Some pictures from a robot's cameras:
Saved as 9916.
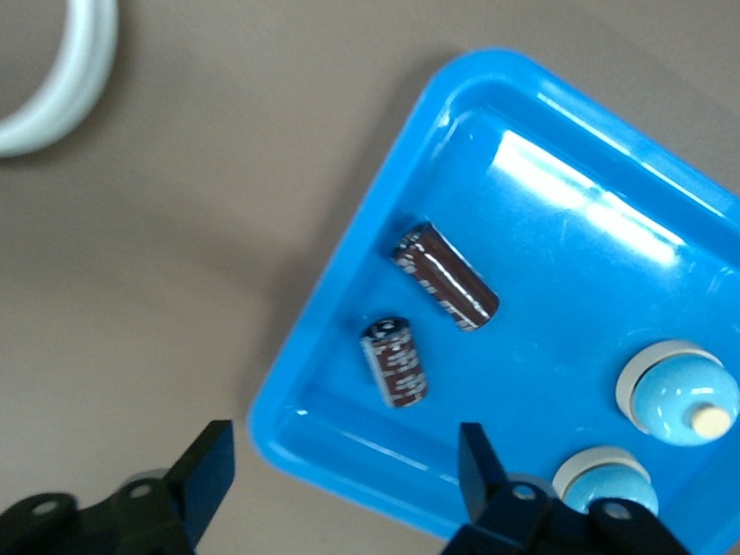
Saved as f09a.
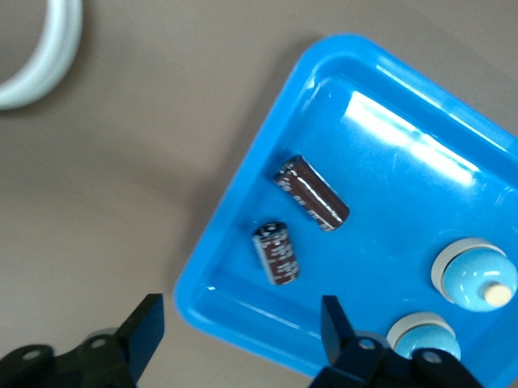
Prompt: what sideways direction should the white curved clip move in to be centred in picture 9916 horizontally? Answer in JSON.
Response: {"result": "right"}

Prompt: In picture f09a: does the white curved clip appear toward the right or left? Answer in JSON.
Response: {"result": "left"}

